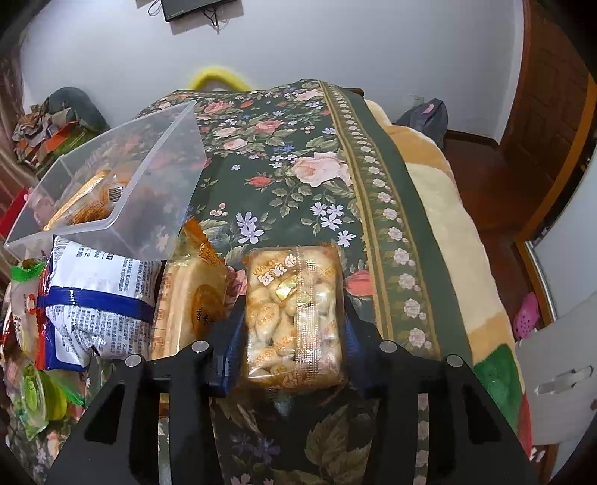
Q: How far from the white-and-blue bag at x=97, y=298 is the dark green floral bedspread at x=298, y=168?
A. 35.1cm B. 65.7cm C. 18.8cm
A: C
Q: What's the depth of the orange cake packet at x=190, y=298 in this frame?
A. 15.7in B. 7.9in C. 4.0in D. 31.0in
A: C
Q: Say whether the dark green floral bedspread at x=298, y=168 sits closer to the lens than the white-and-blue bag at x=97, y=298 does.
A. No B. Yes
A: A
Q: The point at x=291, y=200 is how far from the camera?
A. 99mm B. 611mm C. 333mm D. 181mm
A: D
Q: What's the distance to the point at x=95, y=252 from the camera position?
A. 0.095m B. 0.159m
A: A
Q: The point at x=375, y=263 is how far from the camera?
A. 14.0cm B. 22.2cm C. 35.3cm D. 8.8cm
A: A
